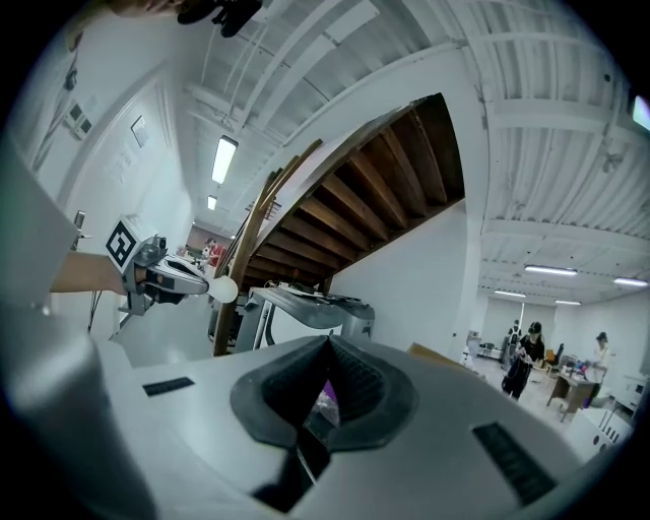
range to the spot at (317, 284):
2.61 m
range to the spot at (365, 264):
2.06 m
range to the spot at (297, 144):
1.24 m
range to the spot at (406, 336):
1.47 m
